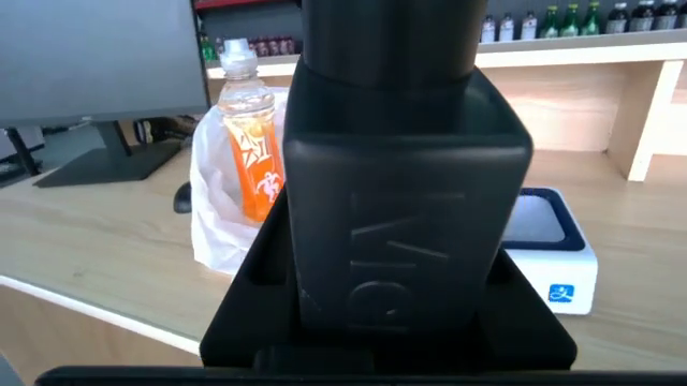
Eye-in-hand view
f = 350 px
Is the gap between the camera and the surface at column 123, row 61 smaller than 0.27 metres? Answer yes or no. No.
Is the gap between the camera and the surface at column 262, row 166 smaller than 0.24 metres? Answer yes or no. No.
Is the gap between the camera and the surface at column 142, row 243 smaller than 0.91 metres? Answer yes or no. Yes.
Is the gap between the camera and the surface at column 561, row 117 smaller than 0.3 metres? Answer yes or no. No.
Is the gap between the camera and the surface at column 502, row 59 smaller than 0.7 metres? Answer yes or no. Yes.
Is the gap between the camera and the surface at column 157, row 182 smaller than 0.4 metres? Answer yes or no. No.
